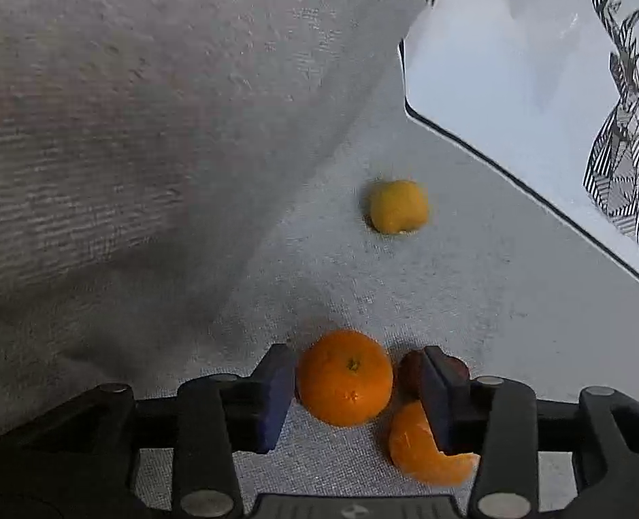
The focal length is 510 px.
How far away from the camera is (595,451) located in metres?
0.069

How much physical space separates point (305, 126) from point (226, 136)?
0.192ft

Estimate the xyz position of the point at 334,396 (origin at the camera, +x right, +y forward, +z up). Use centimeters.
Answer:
(0.5, 19.2, -5.3)

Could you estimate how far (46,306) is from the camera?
3.08 inches

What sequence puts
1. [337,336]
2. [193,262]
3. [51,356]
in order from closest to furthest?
[51,356], [193,262], [337,336]

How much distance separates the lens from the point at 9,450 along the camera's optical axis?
0.069 meters

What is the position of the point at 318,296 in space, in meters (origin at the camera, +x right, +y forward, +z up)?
(-0.001, 0.227, -0.017)

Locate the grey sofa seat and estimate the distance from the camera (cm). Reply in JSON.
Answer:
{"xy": [544, 324], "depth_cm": 26.1}

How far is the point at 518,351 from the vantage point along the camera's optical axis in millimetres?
250

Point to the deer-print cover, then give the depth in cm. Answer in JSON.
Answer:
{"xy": [612, 52], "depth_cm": 30.9}

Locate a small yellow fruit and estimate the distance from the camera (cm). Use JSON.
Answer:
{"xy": [398, 207], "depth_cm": 23.6}

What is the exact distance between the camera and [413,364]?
0.705 ft

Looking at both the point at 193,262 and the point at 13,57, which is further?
the point at 193,262

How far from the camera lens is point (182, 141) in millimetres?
99

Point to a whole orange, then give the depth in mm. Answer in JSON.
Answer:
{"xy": [347, 377], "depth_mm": 192}

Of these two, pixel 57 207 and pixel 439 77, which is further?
pixel 439 77

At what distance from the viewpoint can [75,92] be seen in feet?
0.240

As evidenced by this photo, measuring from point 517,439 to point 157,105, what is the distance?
89 millimetres

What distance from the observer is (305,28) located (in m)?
0.126

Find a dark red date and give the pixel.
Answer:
[412, 370]

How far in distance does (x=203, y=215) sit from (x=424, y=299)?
5.93 inches

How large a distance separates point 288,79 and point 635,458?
118mm

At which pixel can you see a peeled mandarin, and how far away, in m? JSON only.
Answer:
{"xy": [418, 450], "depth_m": 0.190}
